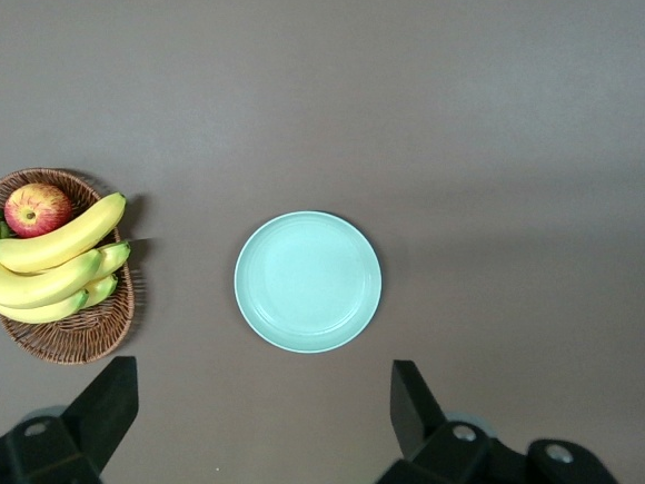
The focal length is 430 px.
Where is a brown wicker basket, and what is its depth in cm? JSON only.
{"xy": [67, 339], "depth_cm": 62.3}
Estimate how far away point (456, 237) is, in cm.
58.8
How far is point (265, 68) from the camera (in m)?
0.567
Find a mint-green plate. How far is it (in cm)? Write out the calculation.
Pixel: (308, 283)
Edges: (234, 282), (381, 282)
Size in pixels = 381 - 234 = 147 px
Physical size ≈ 20.1 cm
Distance from the camera = focal length × physical size / size in pixels = 430 × 20.1 / 147 = 58.8 cm
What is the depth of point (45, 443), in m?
0.100
